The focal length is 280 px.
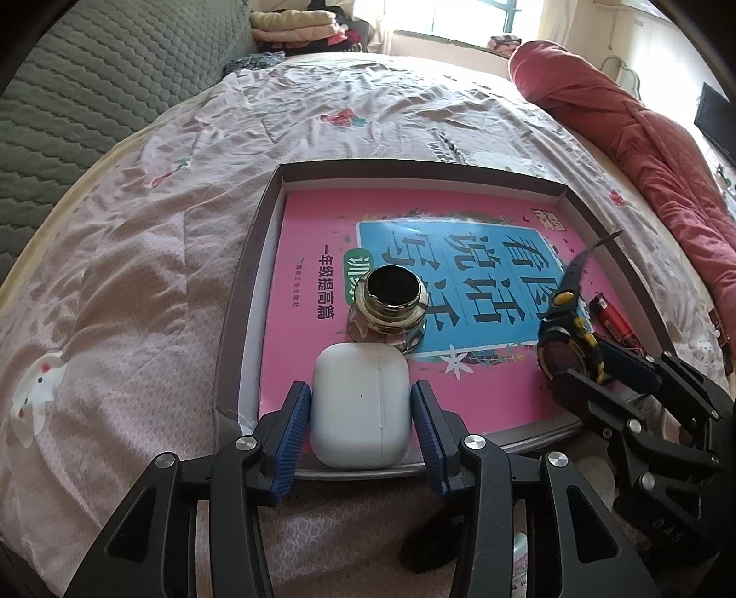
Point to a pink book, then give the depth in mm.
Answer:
[321, 229], 201 mm

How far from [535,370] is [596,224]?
18.5 cm

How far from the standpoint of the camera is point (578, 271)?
13.8cm

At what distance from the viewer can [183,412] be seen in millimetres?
121

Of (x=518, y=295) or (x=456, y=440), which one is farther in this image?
(x=518, y=295)

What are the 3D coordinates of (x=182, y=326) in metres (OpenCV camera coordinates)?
(-0.114, 0.007, 0.153)

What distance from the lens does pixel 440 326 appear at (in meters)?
0.16

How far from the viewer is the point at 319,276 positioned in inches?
6.92

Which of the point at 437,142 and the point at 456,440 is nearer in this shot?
the point at 456,440

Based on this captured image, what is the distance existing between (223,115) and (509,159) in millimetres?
476

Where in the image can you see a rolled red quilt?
[620, 123]

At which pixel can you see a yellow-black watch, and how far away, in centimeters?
(568, 331), 12.0 centimeters

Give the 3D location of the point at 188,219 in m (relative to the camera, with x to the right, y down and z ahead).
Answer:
(-0.154, -0.084, 0.205)

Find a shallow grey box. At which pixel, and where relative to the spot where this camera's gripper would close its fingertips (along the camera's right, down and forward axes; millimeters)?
(258, 257), offset (-64, -70, 33)

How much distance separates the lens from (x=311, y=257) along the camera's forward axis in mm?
185

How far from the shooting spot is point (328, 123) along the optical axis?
33.7 cm

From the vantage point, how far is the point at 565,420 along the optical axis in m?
0.12

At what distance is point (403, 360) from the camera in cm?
12.5

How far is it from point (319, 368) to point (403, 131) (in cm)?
35.8

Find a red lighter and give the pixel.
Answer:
(614, 322)

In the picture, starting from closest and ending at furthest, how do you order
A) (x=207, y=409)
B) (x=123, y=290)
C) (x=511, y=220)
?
(x=207, y=409), (x=123, y=290), (x=511, y=220)

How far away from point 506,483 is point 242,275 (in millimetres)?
149

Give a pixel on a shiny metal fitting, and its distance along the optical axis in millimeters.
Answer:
(391, 308), 125 millimeters
